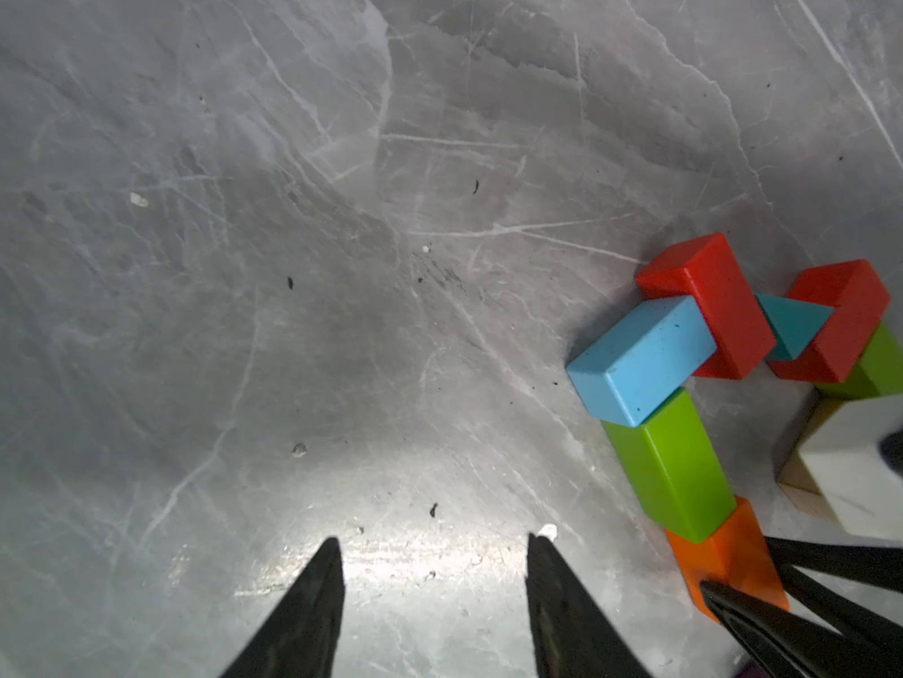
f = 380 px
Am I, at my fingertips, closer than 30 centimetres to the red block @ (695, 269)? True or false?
true

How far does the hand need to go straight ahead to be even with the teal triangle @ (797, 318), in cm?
10.8 centimetres

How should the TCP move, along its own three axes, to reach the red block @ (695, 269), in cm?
11.1 centimetres right, 3.8 centimetres up and 10.2 centimetres forward

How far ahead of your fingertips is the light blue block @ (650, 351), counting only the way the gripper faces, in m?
0.081 metres

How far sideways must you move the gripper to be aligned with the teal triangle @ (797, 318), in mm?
172 millimetres right

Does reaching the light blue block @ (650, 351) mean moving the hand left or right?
right

